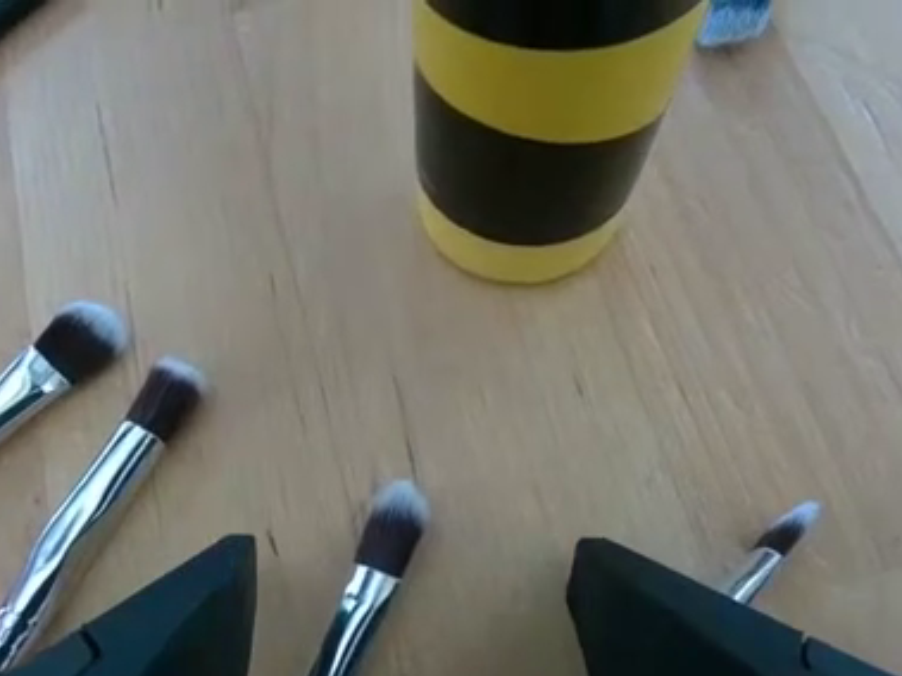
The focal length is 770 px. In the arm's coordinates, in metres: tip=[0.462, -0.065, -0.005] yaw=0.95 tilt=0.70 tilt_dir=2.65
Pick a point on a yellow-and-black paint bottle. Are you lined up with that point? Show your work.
Yellow-and-black paint bottle: at (550, 129)
Spot straight below the gripper: (414, 571)
Gap right in the image ≈ 0.018 m
Gap up in the image ≈ 0.045 m
Image right, in the arm's axes = (cos(yaw), sin(yaw)) = (cos(0.95), sin(0.95)) = (0.582, 0.813)
Image up, in the arm's axes = (-sin(yaw), cos(yaw)) = (-0.813, 0.582)
Move = gap right · image right + gap up · image up = 0.018 · (0.582, 0.813) + 0.045 · (-0.813, 0.582) = (-0.026, 0.041) m
New position = tip + move = (0.462, -0.065) + (-0.026, 0.041) = (0.436, -0.024) m
Length of the move = √((-0.026)² + 0.041²) = 0.049 m
Lined up (within 0.02 m)? 0.049 ≥ 0.02, so no
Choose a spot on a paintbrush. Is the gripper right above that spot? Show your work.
Paintbrush: at (332, 667)
Spot straight below the gripper: (414, 571)
Gap right in the image ≈ -0.012 m
Gap up in the image ≈ -0.012 m
Image right, in the arm's axes = (cos(yaw), sin(yaw)) = (cos(0.95), sin(0.95)) = (0.582, 0.813)
Image up, in the arm's axes = (-sin(yaw), cos(yaw)) = (-0.813, 0.582)
Move = gap right · image right + gap up · image up = -0.012 · (0.582, 0.813) + (-0.012) · (-0.813, 0.582) = (0.003, -0.017) m
New position = tip + move = (0.462, -0.065) + (0.003, -0.017) = (0.465, -0.082) m
Length of the move = √(0.003² + (-0.017)²) = 0.017 m
Lined up (within 0.02 m)? 0.017 < 0.02, so yes
